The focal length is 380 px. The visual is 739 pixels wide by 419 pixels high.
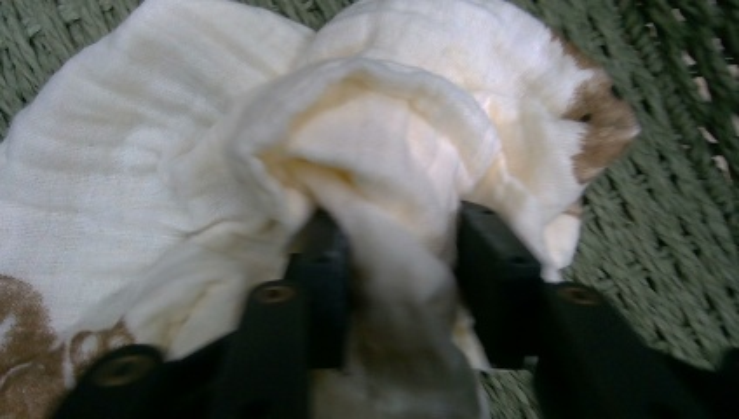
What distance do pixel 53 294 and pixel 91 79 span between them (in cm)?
5.4

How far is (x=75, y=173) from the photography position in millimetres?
92

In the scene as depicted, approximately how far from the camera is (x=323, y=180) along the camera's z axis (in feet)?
0.30

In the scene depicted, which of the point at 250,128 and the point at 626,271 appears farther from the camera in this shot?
the point at 626,271

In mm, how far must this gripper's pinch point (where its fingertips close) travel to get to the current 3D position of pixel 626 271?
88

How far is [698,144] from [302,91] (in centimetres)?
14.7

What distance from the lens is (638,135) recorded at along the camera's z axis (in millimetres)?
137

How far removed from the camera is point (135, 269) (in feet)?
0.31

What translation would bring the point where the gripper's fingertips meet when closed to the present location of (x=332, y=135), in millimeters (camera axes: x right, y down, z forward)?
(-19, -25, -22)

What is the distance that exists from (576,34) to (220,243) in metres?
0.14

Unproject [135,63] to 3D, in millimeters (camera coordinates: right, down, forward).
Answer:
(-58, -36, 93)

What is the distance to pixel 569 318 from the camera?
61 mm

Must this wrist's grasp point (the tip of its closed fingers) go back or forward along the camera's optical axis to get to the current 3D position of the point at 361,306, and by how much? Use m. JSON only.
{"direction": "back", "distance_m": 0.024}

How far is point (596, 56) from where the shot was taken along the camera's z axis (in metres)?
0.14

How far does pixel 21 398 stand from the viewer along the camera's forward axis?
0.09m

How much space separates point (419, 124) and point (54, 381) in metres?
0.11

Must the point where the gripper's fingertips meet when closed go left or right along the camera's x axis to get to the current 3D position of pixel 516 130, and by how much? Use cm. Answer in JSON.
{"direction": "right", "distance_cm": 3.1}

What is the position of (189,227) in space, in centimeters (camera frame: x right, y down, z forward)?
(-4.6, 0.5, 9.5)

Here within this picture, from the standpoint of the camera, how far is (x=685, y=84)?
14.0cm

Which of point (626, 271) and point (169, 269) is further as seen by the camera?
point (626, 271)

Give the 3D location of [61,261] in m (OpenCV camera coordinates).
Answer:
(-0.075, 0.012, 0.091)

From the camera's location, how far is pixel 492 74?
0.10 m

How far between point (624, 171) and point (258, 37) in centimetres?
13.1

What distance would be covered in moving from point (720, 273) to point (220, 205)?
0.18m

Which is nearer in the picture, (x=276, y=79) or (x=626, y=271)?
(x=276, y=79)
